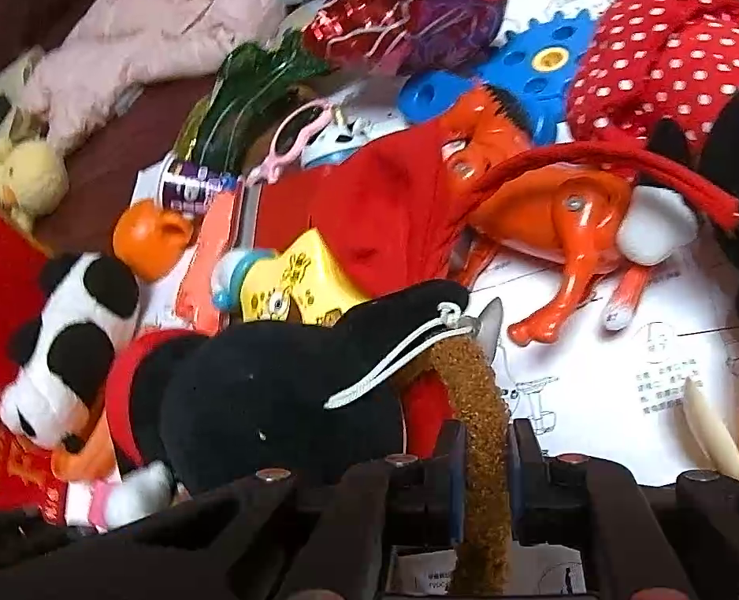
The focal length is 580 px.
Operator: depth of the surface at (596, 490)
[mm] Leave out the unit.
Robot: 83
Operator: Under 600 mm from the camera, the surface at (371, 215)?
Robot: Yes.
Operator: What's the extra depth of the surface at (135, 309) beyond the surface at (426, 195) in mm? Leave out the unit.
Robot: 204
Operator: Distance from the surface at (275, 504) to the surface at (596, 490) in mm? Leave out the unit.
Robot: 49
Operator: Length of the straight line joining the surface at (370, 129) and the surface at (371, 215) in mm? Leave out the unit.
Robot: 162
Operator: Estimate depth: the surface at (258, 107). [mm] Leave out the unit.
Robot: 443
